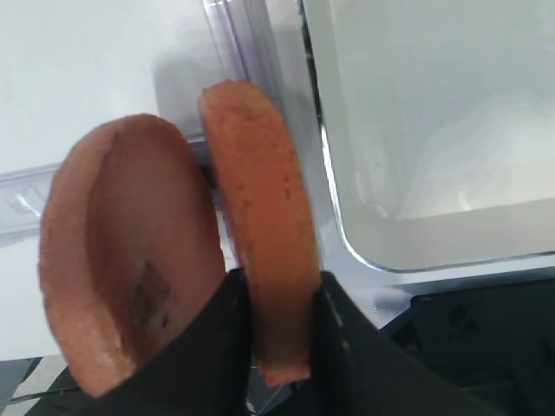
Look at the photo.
1. Please verify whether the lens is less than 300 millimetres from the surface at x=101, y=45. (yes/no)
yes
2. Is it the case that the surface at x=263, y=217 lies farther from the camera than the surface at x=198, y=55? (yes/no)
no
3. Can you tell how far the surface at x=186, y=191 is from the camera? A rough figure will do. Spell it out.
one hundred fifty-eight millimetres
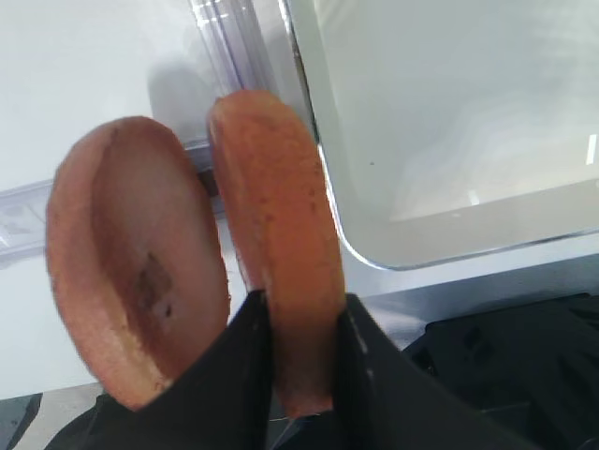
4. Please verify whether the lens is less than 42 millimetres from the surface at x=199, y=401. (yes/no)
no
5. Is it the case that the surface at x=228, y=348 lies farther from the camera than the surface at x=243, y=65? (yes/no)
no
6. Can you tell how far the surface at x=366, y=195 is from the camera? A rough figure will do. Spell it out.
two hundred eight millimetres
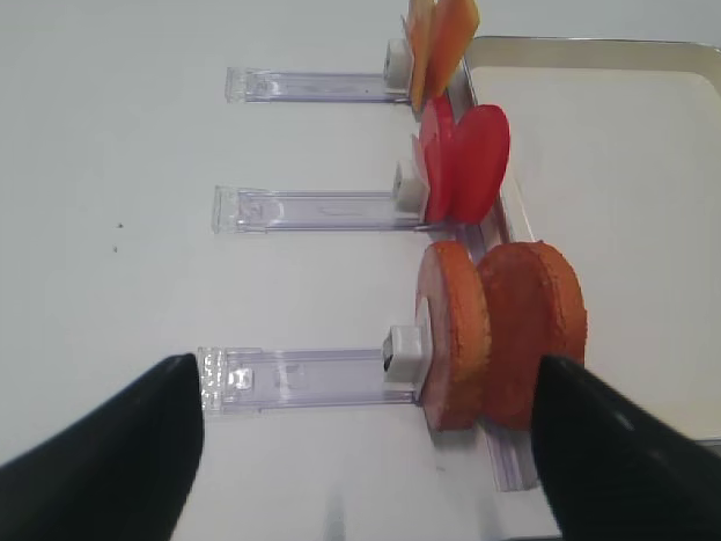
7. Please verify whether the lens is less than 600 millimetres from the surface at x=61, y=272. (yes/no)
yes
8. Is it the case that the surface at x=521, y=161 lies farther from the camera than the surface at x=238, y=490? (yes/no)
yes
9. Can you tell how far the surface at x=595, y=110 is from the camera? A rough figure will do. Spell it out.
four hundred ninety-one millimetres
